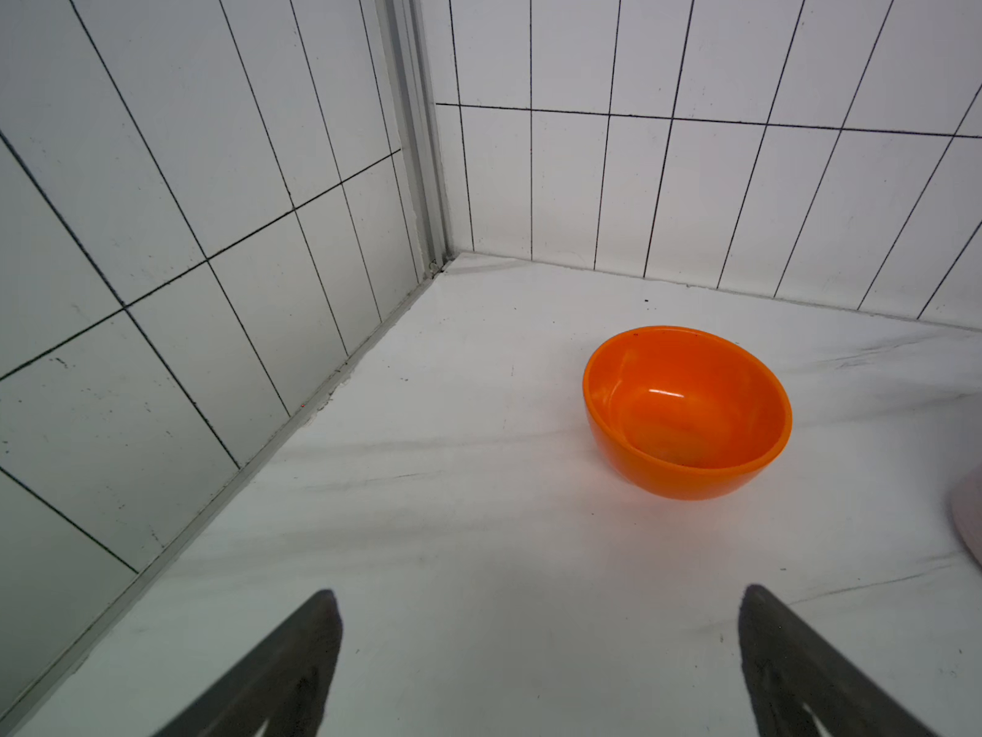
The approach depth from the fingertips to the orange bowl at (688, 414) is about 17.2 cm.
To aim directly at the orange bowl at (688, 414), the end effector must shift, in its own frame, down.
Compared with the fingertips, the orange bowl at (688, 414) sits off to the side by 11.3 cm to the right.
